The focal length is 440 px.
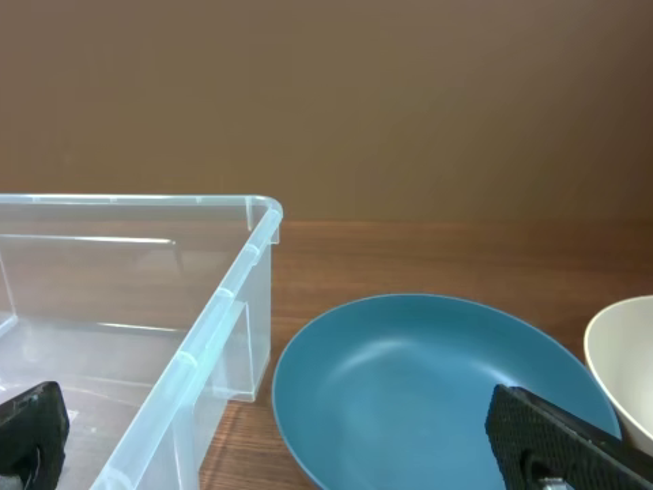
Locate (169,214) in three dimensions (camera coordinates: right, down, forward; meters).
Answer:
(-0.130, -0.025, 0.356)

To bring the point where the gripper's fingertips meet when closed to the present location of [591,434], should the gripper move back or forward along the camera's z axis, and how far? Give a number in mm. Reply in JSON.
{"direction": "back", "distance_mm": 21}

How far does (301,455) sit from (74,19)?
22.68 inches

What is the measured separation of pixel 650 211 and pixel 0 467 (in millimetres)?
722

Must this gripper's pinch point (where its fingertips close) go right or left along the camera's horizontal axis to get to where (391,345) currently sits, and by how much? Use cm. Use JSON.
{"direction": "right", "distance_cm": 6.2}

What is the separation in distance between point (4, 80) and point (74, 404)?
0.496 metres

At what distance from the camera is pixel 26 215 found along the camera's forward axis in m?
0.376

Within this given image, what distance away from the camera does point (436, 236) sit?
583mm

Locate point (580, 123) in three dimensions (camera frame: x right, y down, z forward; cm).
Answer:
(30.7, -14.8, 56.1)

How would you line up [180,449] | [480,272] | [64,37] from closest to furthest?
[180,449]
[480,272]
[64,37]

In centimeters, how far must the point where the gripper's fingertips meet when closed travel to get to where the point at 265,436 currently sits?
23.6

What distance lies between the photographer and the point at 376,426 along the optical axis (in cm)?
31.3

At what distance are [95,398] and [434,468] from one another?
25.7 centimetres

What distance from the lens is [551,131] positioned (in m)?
0.567

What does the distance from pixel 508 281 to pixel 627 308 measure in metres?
0.133

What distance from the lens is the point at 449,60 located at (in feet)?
1.751

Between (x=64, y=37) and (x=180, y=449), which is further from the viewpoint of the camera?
(x=64, y=37)

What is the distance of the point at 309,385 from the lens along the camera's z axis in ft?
1.064

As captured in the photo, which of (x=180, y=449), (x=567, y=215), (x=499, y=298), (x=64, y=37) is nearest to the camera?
(x=180, y=449)

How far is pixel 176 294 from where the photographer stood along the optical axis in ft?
1.277

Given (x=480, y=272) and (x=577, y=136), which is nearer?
(x=480, y=272)

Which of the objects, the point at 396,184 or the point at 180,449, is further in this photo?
the point at 396,184

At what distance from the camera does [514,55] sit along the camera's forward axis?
52.8cm

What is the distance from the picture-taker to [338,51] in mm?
533

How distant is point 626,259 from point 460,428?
33.6cm

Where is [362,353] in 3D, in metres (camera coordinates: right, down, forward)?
(0.029, 0.089, 0.365)

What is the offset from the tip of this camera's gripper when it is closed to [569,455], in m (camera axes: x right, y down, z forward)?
(0.048, -0.001, -0.020)
